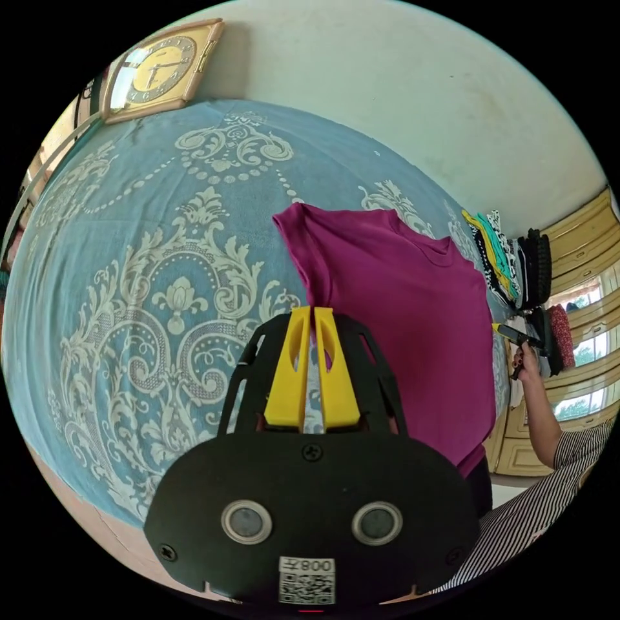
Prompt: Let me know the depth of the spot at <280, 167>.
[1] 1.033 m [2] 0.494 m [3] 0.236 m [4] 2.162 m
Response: 3

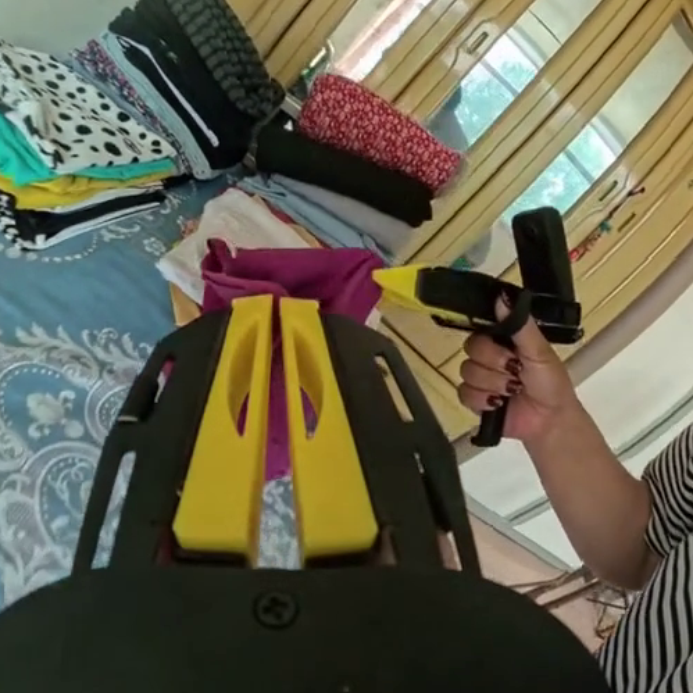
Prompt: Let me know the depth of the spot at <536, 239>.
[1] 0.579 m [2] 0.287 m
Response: 2

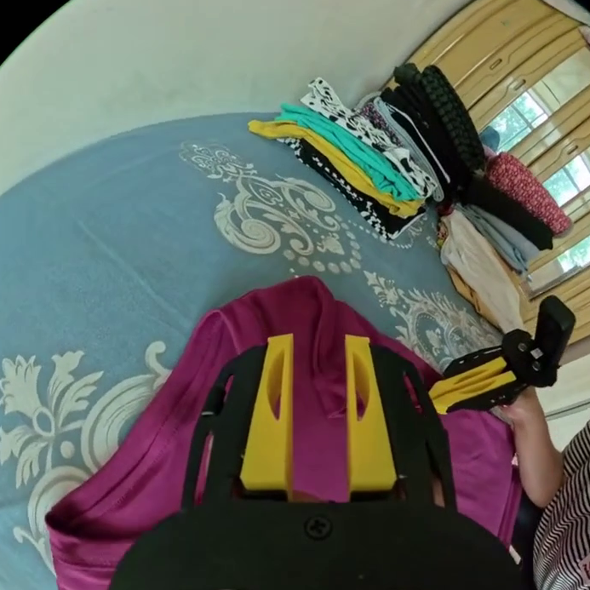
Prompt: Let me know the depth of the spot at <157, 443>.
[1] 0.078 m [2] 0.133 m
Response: 2

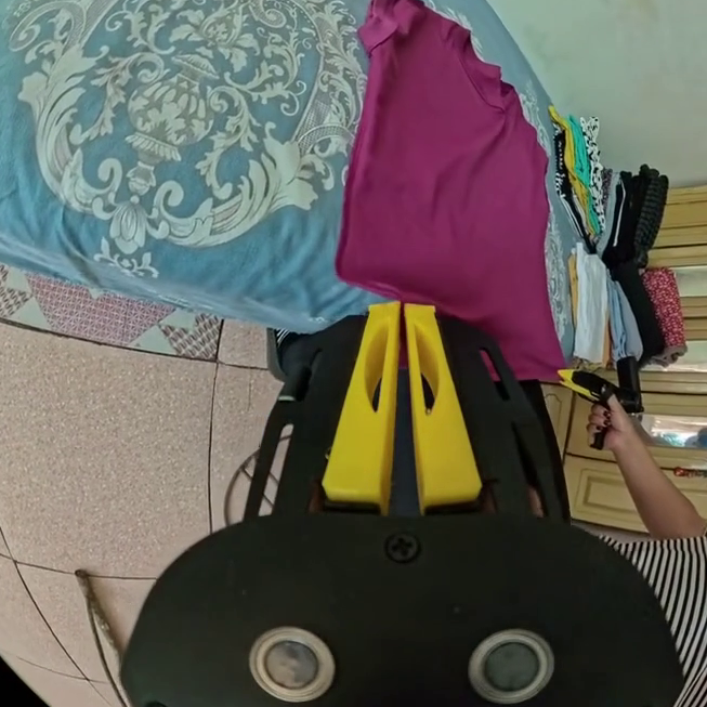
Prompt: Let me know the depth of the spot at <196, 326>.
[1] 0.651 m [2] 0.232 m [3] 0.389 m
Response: 1

